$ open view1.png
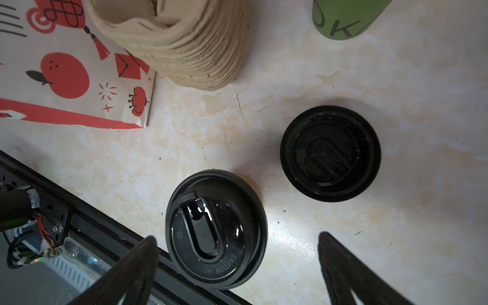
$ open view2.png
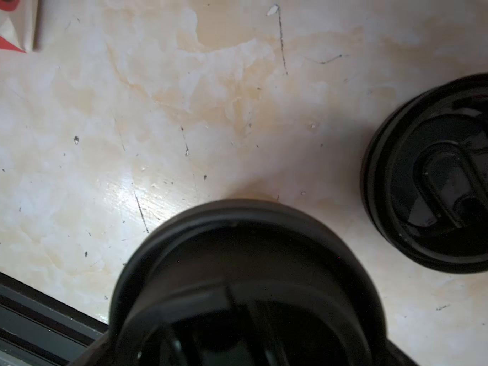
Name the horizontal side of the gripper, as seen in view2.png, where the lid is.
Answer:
right
